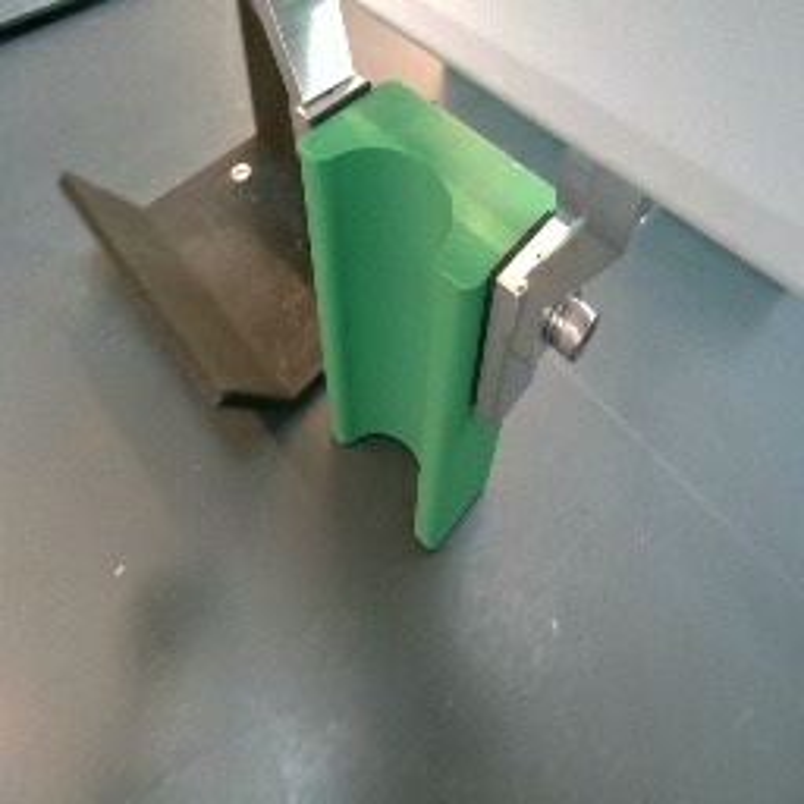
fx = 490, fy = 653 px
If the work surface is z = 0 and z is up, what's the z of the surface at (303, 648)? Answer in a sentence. It's 0 millimetres up.
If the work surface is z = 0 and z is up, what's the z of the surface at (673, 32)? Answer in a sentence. It's 148 millimetres up.
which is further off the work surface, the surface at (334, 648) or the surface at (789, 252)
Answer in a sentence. It's the surface at (789, 252).
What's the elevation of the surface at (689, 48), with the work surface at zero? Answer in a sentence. It's 148 millimetres up.
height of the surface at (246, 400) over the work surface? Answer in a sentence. Its height is 26 millimetres.
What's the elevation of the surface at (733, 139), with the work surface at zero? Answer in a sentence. Its height is 143 millimetres.
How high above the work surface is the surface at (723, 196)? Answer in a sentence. It's 138 millimetres up.
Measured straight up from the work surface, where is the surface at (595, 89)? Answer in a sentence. It's 140 millimetres up.
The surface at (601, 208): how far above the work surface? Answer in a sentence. Its height is 119 millimetres.
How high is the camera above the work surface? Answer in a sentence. The camera is at 179 millimetres.
